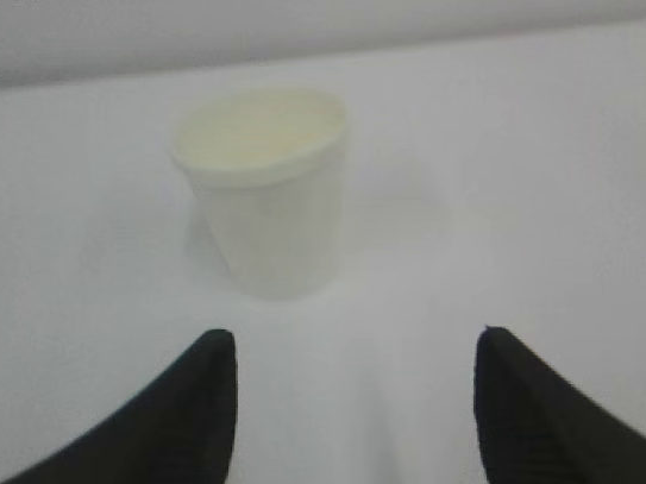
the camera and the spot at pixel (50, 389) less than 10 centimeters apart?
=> No.
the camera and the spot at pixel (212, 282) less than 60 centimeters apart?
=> Yes.
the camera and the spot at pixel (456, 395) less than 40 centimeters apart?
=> Yes.
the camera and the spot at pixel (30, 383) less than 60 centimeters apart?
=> Yes.
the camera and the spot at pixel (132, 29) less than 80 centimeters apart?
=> Yes.
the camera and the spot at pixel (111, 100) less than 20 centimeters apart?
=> No.
